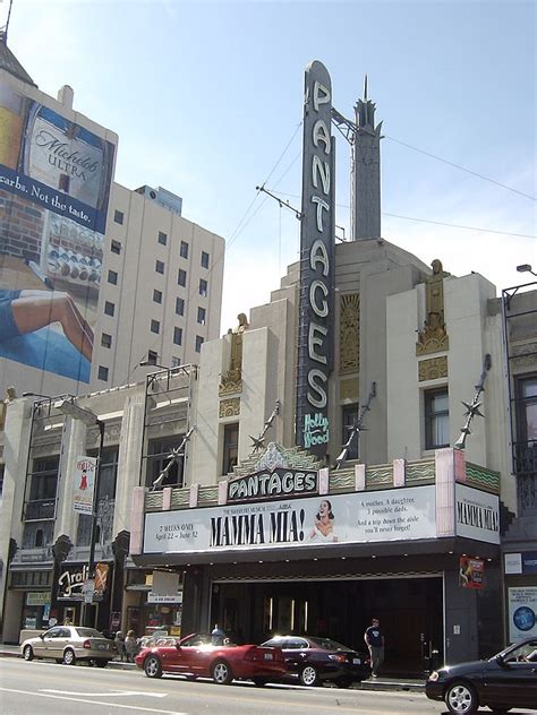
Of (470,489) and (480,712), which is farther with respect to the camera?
(470,489)

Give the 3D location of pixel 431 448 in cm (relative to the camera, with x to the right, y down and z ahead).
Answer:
(532, 299, 2961)

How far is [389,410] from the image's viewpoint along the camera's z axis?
30.7 m

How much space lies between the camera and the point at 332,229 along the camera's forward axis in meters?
34.0

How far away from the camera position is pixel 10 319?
6762 centimetres

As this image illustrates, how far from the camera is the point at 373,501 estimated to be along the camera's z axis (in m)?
26.4

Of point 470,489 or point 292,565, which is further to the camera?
point 292,565

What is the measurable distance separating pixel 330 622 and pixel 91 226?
1959 inches

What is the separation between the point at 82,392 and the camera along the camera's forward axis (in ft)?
233

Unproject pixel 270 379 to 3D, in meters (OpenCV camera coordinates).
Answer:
(0.06, 0.84, 34.19)

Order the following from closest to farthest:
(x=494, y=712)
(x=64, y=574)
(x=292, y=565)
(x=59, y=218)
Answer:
(x=494, y=712), (x=292, y=565), (x=64, y=574), (x=59, y=218)

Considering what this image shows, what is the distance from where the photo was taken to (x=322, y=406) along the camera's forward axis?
32.1m

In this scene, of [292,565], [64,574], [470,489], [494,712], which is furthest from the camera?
[64,574]

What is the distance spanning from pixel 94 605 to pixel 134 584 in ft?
8.09

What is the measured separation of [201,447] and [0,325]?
3577 centimetres

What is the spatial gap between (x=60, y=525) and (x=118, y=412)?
5.73m

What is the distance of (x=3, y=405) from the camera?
46.7 m

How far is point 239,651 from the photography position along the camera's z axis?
22141 mm

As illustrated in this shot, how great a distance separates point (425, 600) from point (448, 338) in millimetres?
9082

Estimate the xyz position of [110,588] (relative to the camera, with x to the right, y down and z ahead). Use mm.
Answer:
(-6581, 9648, 37656)

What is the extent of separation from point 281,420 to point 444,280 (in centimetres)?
784

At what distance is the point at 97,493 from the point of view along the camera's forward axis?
132 feet

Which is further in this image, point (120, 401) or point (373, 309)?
point (120, 401)
